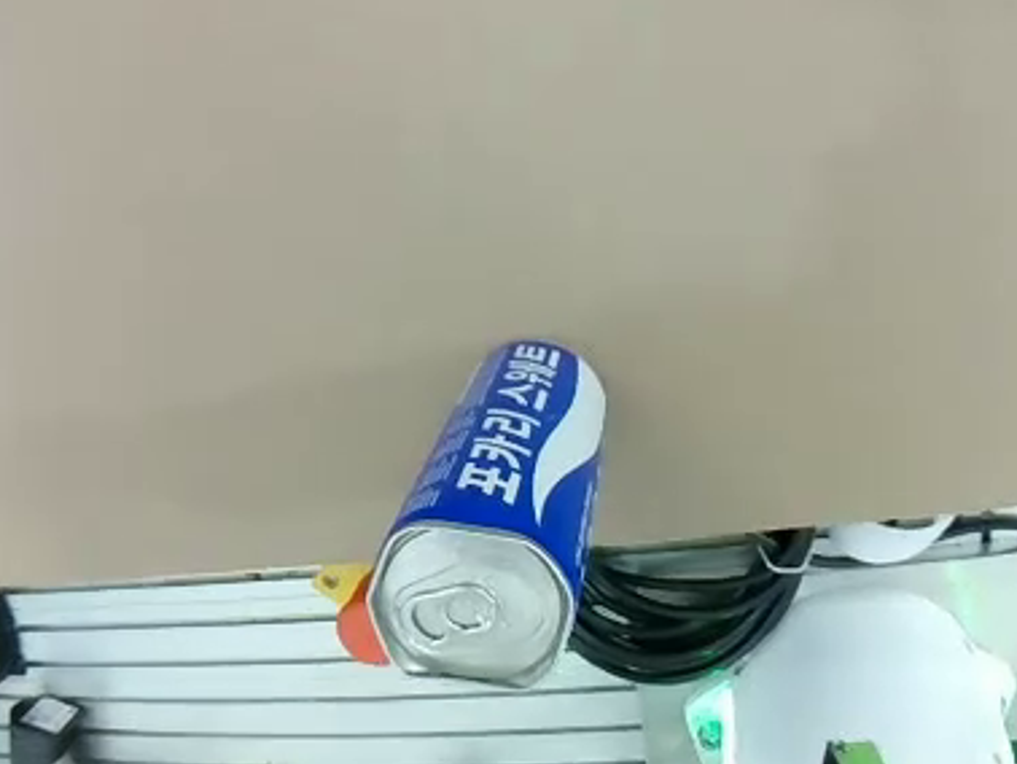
What's the actual width across the blue can in mm? Leave out the unit.
Answer: 46
When you look at this photo, can you tell me which of the two, the table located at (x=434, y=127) or the blue can, is positioned farther away from the camera that took it?
Answer: table
